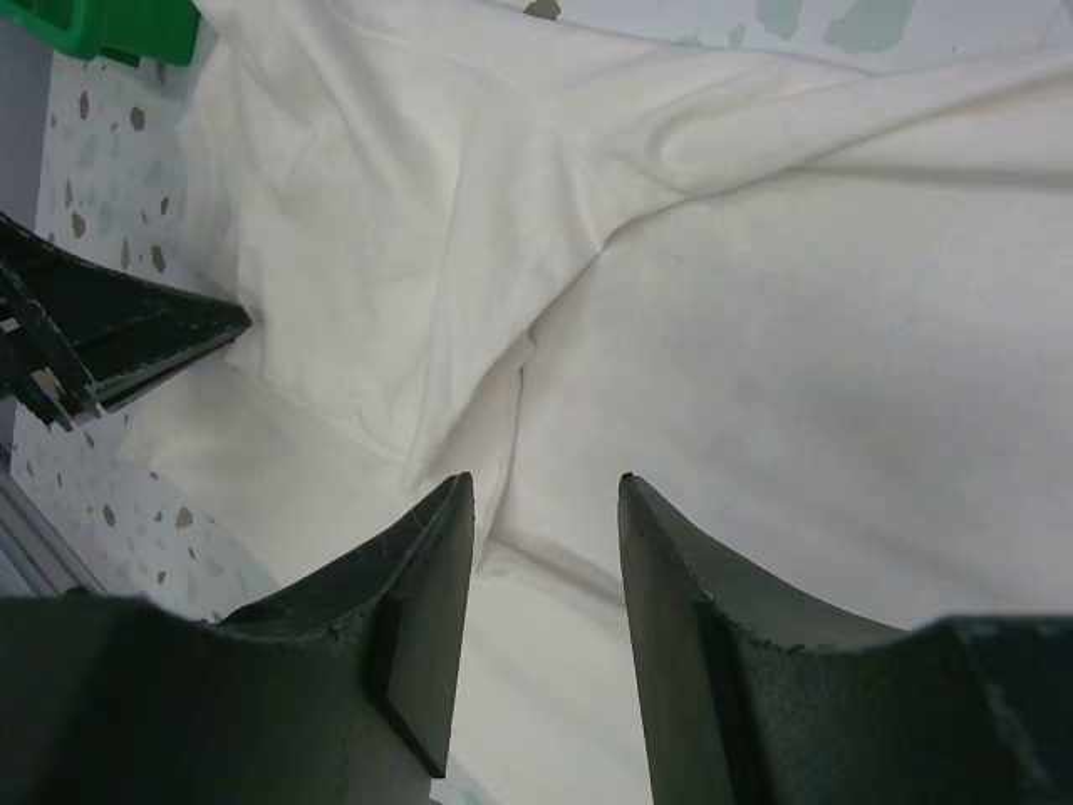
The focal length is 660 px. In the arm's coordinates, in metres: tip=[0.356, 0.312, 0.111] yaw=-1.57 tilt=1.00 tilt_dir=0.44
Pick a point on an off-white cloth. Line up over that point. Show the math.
Off-white cloth: at (825, 351)
Where the gripper would land: (697, 461)
Gap right in the image ≈ 0.043 m
Gap up in the image ≈ 0.037 m
Image right, in the arm's axes = (cos(yaw), sin(yaw)) = (cos(-1.57), sin(-1.57)) = (0.001, -1.000)
Image up, in the arm's axes = (-sin(yaw), cos(yaw)) = (1.000, 0.001)
Move = gap right * image right + gap up * image up = 0.043 * (0.001, -1.000) + 0.037 * (1.000, 0.001) = (0.037, -0.043) m
Target = tip + move = (0.356, 0.312) + (0.037, -0.043) = (0.393, 0.269) m
Length of the move = sqrt(0.037^2 + (-0.043)^2) = 0.057 m
Lined up before the move (within 0.02 m)? 0.057 >= 0.02, so no
